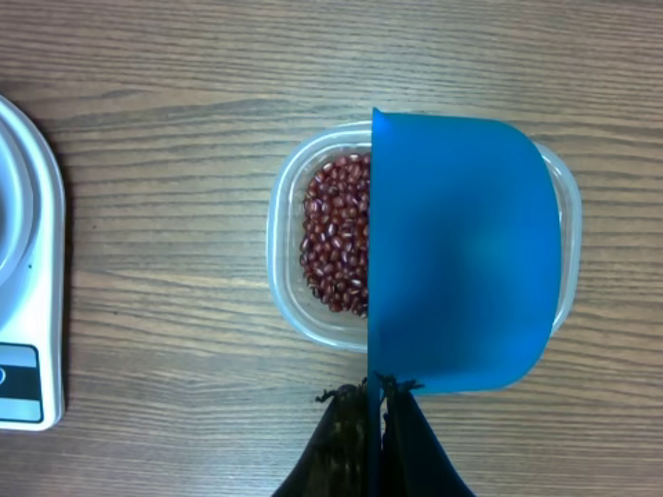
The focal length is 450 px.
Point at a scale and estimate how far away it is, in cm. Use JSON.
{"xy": [4, 323], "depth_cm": 27.9}
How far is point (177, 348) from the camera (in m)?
0.304
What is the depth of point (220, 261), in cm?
30.0
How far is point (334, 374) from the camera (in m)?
0.308
